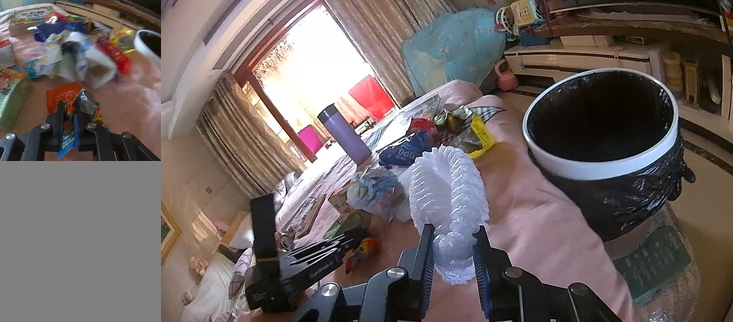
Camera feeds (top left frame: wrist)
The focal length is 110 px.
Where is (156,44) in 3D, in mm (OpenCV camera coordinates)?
(301, -133, 357)

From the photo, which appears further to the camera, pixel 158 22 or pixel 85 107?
pixel 158 22

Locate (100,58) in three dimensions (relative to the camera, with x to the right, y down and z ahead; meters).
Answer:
(0.034, -0.036, 0.186)

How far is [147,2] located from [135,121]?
1244 millimetres

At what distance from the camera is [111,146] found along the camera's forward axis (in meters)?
0.060

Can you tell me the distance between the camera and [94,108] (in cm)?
10.8

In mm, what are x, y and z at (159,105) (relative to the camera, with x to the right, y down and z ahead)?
(146, 47, 171)

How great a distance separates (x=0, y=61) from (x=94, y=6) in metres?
1.232

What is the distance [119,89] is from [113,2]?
1197 mm

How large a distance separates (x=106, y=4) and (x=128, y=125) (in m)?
1.171

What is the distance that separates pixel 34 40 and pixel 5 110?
0.664ft

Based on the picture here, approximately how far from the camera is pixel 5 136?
0.194 feet

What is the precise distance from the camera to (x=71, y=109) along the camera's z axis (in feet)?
0.341

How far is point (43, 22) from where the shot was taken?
0.938ft

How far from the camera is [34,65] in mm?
183

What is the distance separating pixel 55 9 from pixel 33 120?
469 mm

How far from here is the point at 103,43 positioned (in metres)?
0.228

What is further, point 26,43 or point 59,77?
point 26,43

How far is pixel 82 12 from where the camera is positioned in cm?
117.8

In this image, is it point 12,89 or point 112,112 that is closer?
point 12,89

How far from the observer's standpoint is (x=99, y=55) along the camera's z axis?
0.620 feet

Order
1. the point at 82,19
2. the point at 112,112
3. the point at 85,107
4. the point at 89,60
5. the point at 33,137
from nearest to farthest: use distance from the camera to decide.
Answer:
the point at 33,137, the point at 85,107, the point at 112,112, the point at 89,60, the point at 82,19

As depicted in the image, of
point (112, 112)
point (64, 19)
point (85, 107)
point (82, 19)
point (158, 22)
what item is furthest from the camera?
point (158, 22)
